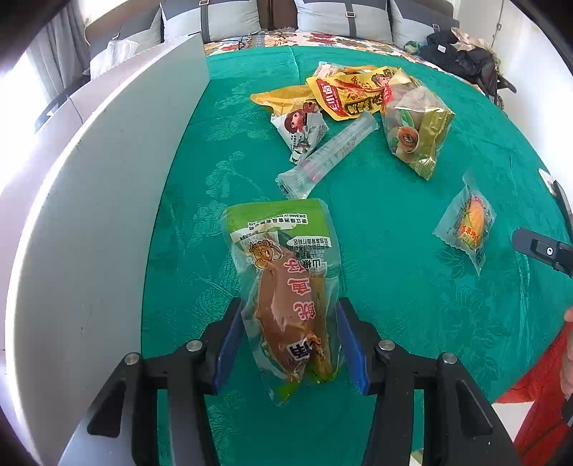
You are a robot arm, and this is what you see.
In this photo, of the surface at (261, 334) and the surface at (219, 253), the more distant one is the surface at (219, 253).
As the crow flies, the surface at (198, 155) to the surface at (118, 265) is 0.13 m.
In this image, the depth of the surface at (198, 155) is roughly 0.19 m.
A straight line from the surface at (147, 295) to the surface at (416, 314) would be 0.19 m long.
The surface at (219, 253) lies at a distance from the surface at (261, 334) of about 0.07 m.
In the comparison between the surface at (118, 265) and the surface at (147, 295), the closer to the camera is the surface at (118, 265).
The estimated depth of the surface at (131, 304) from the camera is 0.12 m.
